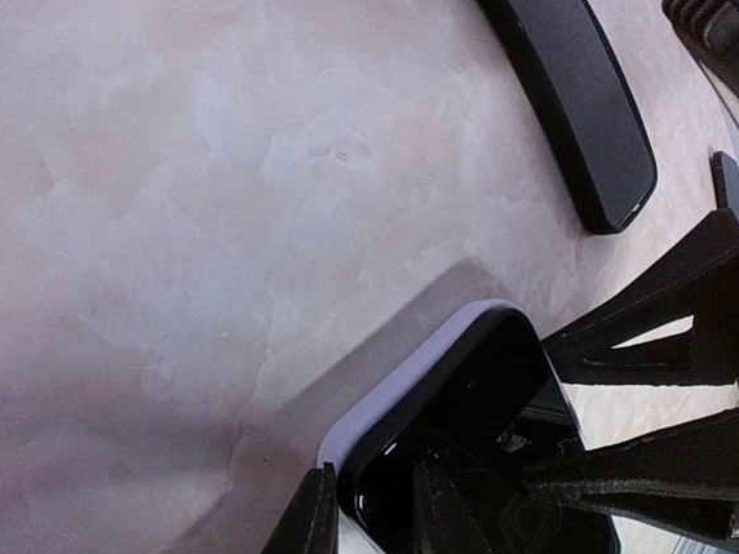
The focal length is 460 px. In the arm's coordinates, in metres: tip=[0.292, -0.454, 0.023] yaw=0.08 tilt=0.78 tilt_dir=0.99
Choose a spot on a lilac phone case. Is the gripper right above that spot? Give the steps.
Lilac phone case: pixel (401, 380)
Where the gripper would land: (373, 486)
Offset right in the image: about 0.015 m
Offset up in the image: about 0.023 m
Image right, in the arm's axes = (cos(yaw), sin(yaw)) = (cos(0.08), sin(0.08)) = (0.997, 0.080)
Image up, in the arm's axes = (-sin(yaw), cos(yaw)) = (-0.080, 0.997)
Move = offset right * image right + offset up * image up = 0.015 * (0.997, 0.080) + 0.023 * (-0.080, 0.997) = (0.013, 0.024) m
Target = tip + move = (0.292, -0.454) + (0.013, 0.024) = (0.305, -0.430) m
Distance to move = sqrt(0.013^2 + 0.024^2) = 0.027 m
Lined up (within 0.02 m)? 0.027 >= 0.02, so no
